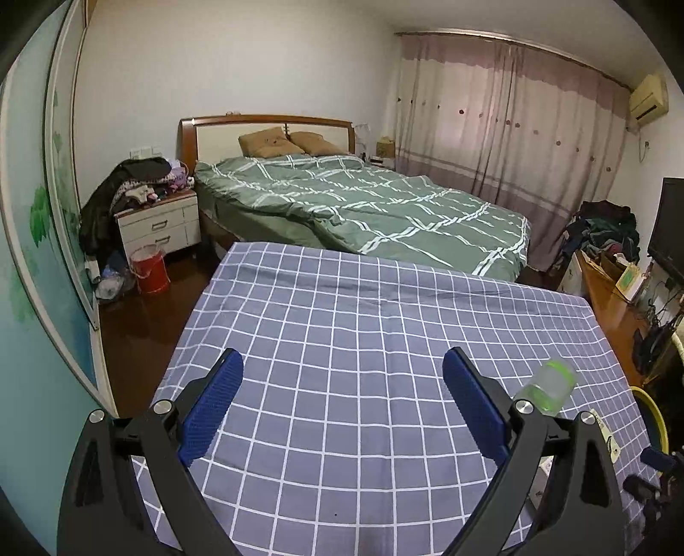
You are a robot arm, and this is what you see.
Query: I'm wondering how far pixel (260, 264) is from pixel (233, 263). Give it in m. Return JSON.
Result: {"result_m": 0.04}
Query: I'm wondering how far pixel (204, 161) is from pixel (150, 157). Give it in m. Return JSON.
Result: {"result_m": 0.48}
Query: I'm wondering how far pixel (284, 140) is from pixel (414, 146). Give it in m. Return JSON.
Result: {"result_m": 1.70}
